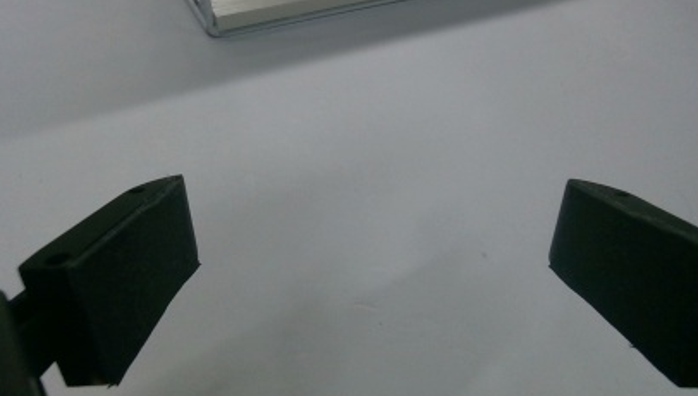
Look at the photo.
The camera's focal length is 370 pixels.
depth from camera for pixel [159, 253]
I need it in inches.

3.0 inches, roughly.

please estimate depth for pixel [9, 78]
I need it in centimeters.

Estimated at 19.3 centimeters.

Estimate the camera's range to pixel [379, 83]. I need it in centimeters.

22.2 centimeters from the camera.

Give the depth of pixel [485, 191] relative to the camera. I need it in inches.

Pixel [485, 191] sits about 7.0 inches away.

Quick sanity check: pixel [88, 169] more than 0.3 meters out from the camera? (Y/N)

N.

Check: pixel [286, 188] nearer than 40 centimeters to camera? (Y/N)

Y.

